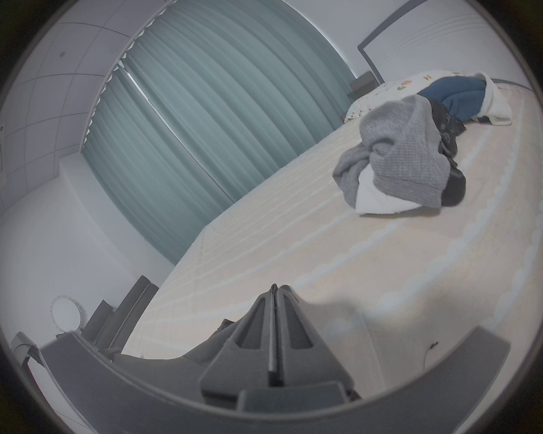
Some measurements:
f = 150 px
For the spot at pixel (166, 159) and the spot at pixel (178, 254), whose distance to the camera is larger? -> the spot at pixel (178, 254)
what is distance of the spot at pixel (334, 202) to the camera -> 0.278 m
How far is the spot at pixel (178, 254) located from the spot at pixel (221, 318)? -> 2.296 m
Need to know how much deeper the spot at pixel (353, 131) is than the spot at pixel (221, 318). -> 0.330 m
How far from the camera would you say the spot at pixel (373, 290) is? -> 0.118 m
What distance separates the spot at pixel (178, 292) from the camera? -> 0.466 m
